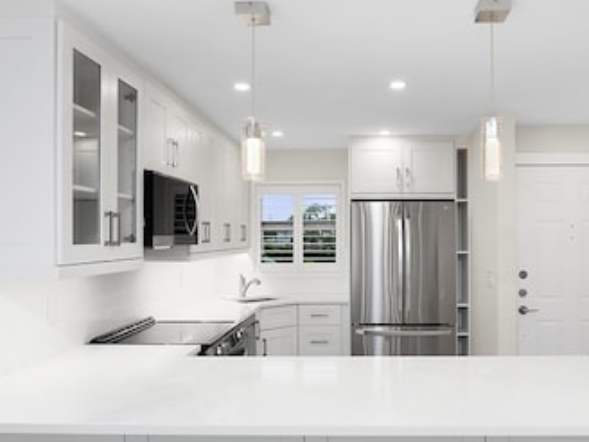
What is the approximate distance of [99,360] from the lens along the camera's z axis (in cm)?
267

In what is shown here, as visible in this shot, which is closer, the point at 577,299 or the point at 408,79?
the point at 408,79

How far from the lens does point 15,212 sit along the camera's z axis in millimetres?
2233

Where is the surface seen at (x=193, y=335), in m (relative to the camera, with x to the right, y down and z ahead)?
(-0.58, 0.66, 3.40)

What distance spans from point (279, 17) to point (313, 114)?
1.84 metres

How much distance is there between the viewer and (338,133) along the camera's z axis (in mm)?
4984

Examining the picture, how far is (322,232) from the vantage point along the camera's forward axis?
5.80 metres

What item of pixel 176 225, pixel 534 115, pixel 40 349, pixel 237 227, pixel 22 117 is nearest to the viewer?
pixel 22 117

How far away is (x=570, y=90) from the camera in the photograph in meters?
3.53

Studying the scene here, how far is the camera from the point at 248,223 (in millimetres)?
5680

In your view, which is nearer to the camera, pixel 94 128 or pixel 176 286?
pixel 94 128

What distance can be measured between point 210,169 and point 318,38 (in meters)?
1.86

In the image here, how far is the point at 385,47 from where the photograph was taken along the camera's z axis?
2765 mm

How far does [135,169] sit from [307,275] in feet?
10.3

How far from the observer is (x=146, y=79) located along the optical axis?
3074 millimetres

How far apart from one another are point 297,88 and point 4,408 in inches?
92.4

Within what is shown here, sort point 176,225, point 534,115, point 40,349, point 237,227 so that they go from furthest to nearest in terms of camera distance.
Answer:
1. point 237,227
2. point 534,115
3. point 176,225
4. point 40,349

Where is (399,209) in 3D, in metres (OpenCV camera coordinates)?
(0.90, -0.09, 4.93)

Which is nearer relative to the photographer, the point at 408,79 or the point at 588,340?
the point at 408,79

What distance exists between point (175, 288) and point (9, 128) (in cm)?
239

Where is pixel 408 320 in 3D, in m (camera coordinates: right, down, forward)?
(0.97, 0.84, 4.86)

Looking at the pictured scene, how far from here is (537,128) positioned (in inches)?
181

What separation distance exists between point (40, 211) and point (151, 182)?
84 centimetres
